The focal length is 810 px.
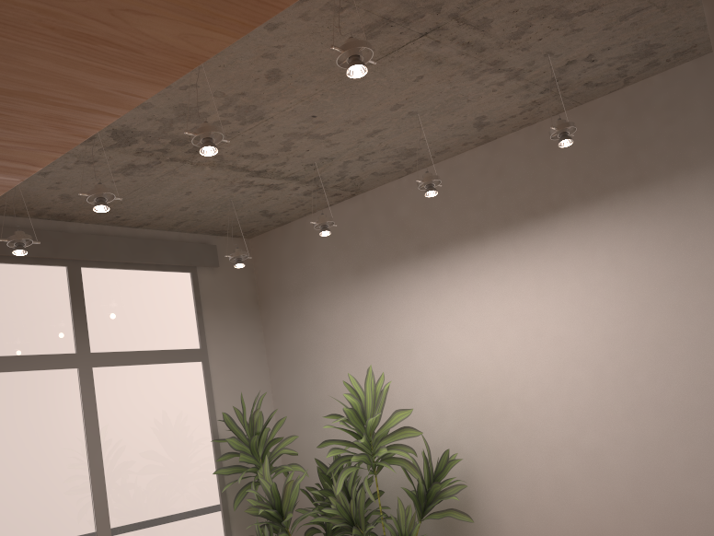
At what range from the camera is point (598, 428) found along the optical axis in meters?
4.69

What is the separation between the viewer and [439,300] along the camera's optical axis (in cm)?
548

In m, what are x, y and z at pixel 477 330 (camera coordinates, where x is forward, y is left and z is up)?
(5.27, -0.78, -0.41)

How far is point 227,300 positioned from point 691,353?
352cm

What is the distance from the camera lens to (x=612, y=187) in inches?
186

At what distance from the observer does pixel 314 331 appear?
625cm

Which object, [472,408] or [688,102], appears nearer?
[688,102]

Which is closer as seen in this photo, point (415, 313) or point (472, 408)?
point (472, 408)

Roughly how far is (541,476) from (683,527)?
877mm

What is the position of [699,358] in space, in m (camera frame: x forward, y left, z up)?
(4.33, -1.84, -0.49)

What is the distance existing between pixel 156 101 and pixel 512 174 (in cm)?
229

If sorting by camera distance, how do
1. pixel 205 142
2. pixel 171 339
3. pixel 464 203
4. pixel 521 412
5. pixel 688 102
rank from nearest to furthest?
pixel 205 142, pixel 688 102, pixel 521 412, pixel 464 203, pixel 171 339

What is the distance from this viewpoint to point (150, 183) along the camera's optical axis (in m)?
5.07

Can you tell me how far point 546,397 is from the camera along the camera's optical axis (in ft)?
16.1

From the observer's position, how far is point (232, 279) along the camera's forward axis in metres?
6.53

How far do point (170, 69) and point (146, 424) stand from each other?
13.5 ft

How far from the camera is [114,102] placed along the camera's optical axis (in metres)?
2.06

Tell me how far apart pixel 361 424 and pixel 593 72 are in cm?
239

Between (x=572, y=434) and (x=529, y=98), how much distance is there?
198 centimetres

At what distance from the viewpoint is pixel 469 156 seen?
5381 millimetres

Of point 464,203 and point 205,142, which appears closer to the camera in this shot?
point 205,142

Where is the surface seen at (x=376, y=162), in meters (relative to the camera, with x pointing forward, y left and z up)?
(5.34, -0.13, 0.68)

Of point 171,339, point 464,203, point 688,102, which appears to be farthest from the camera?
point 171,339
